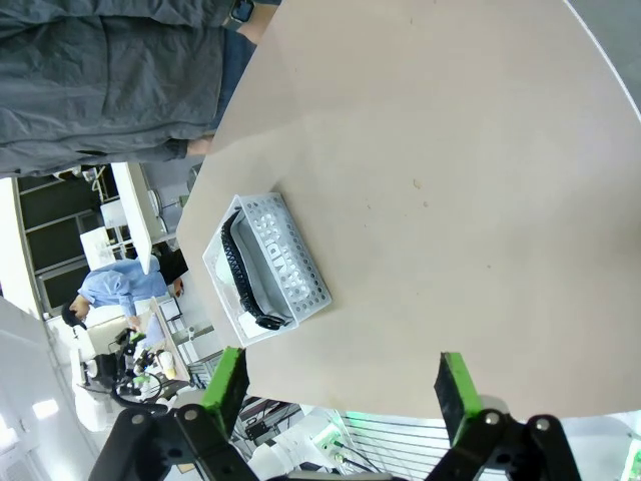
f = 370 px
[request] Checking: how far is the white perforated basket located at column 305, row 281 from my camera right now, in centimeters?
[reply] 49.4
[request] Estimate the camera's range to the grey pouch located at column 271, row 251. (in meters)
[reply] 0.483
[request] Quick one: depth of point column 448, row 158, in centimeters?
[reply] 29.9
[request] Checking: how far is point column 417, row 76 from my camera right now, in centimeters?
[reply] 28.4
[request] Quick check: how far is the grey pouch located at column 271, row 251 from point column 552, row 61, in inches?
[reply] 15.4
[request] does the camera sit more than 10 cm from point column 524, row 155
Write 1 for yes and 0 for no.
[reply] 1
